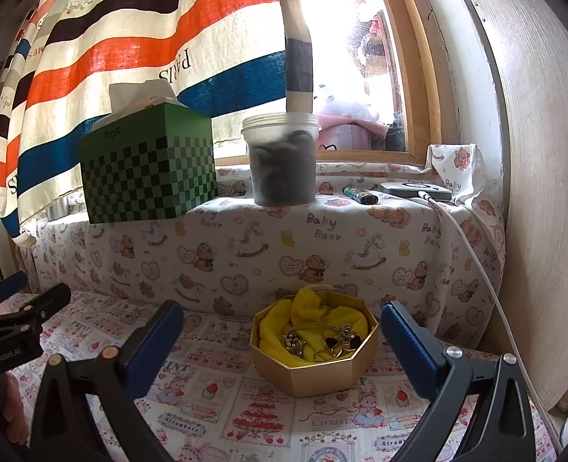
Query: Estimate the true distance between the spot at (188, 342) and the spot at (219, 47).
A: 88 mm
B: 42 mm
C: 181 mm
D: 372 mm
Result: D
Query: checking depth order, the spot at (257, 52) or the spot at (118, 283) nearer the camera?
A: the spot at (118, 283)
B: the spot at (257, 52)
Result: B
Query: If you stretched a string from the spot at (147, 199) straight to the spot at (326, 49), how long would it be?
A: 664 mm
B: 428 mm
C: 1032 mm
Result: B
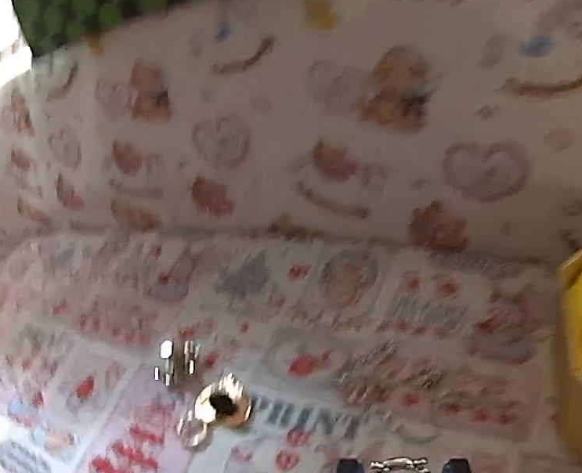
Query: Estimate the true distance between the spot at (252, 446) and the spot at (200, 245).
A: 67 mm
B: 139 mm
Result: B
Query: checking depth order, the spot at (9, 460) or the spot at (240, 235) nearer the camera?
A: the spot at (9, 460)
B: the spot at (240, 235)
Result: A
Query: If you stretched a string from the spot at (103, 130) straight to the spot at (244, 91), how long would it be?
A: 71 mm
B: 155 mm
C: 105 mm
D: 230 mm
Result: C
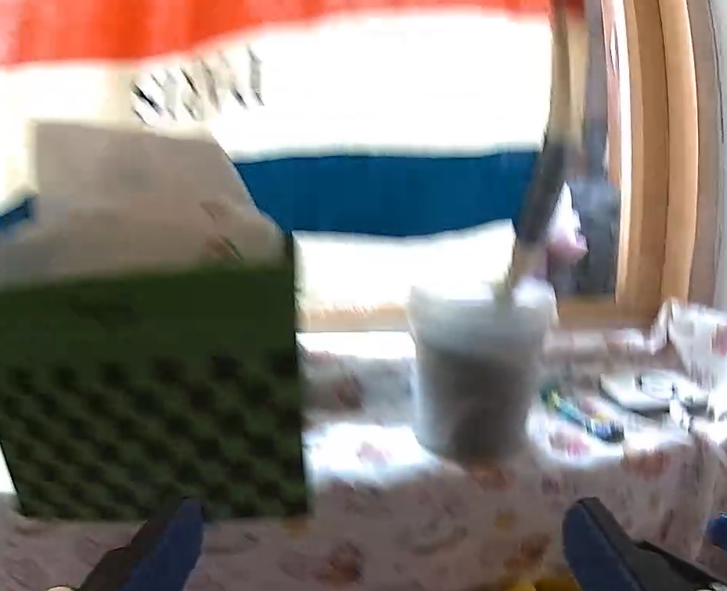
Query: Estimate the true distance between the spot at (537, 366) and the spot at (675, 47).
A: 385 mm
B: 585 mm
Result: A
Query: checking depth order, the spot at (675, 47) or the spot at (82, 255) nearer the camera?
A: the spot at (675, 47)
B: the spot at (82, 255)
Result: B
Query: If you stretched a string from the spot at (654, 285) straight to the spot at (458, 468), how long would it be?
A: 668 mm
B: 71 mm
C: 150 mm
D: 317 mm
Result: D
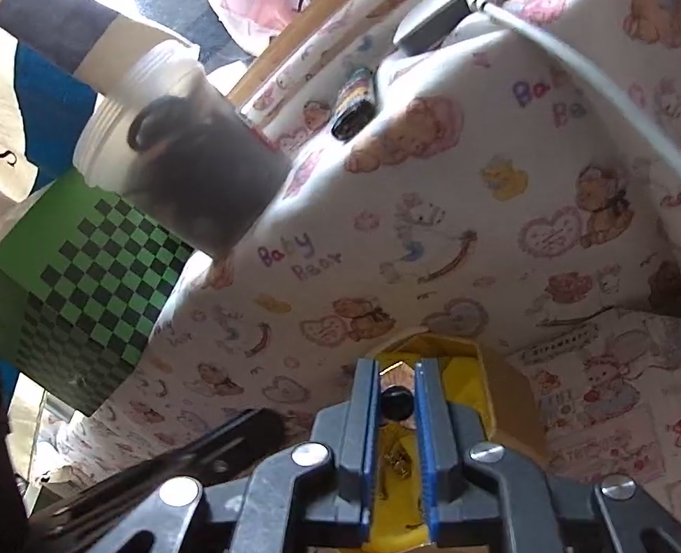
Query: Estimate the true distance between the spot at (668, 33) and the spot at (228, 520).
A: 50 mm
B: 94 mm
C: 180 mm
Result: C
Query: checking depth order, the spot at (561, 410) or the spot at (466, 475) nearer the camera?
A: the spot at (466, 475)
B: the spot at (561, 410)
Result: A
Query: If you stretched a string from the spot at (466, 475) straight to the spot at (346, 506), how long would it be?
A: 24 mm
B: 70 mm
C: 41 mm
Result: A
